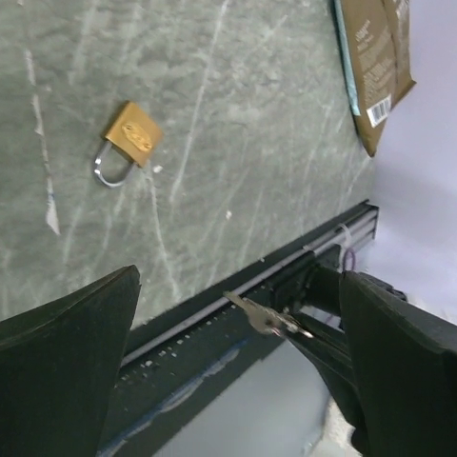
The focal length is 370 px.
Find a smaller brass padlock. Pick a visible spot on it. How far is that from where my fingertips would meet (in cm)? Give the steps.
Where the fingertips would meet: pixel (237, 275), depth: about 14.9 cm
Smaller brass padlock: pixel (133, 133), depth: about 25.5 cm
Ahead = object depth - fingertip depth = 25.5 - 14.9 = 10.6 cm
Right of the fingertips: about -7.5 cm
Down from the fingertips: about -8.4 cm
Straight-line distance = sqrt(ahead^2 + right^2 + down^2) = sqrt(10.6^2 + (-7.5)^2 + (-8.4)^2) = 15.5 cm
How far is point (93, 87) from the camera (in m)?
0.24
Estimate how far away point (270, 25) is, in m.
0.36
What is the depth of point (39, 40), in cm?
20.5
